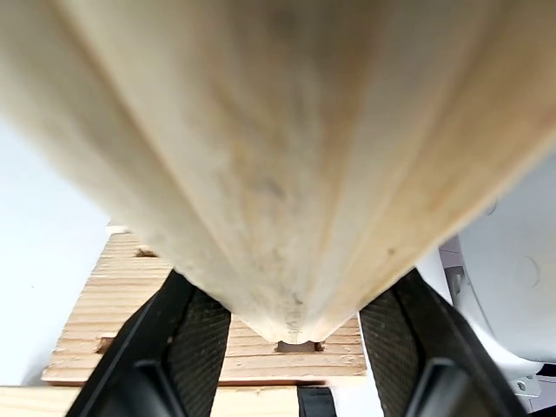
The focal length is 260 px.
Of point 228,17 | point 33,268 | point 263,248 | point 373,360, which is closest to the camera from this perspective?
point 228,17

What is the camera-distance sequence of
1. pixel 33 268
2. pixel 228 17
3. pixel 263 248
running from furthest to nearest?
pixel 33 268
pixel 263 248
pixel 228 17

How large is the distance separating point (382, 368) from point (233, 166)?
65 mm

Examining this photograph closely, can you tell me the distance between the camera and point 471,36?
0.030m

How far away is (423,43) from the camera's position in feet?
0.098

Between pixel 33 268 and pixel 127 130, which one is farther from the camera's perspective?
pixel 33 268

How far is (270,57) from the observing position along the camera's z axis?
0.101ft

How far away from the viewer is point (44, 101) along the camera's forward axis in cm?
3.6

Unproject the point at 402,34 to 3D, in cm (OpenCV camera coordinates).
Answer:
(1.3, -2.1, 2.9)

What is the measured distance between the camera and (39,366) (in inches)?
8.48

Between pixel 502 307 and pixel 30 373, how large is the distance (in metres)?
0.380

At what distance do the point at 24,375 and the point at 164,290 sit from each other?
0.844ft

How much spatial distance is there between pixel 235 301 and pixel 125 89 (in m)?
0.052

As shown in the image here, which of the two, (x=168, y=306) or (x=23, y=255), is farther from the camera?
(x=23, y=255)

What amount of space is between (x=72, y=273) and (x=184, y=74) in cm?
32.3

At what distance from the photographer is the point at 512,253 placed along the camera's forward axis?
194 millimetres

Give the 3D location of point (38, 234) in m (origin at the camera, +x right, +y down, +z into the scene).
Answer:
(-0.280, 0.011, 0.297)

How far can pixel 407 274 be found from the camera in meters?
0.067

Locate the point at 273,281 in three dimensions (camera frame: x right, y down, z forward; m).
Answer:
(-0.003, 0.013, 0.060)

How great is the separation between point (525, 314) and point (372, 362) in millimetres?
181

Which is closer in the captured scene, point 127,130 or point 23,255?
point 127,130

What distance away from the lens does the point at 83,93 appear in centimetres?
3.5

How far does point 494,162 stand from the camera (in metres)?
0.040
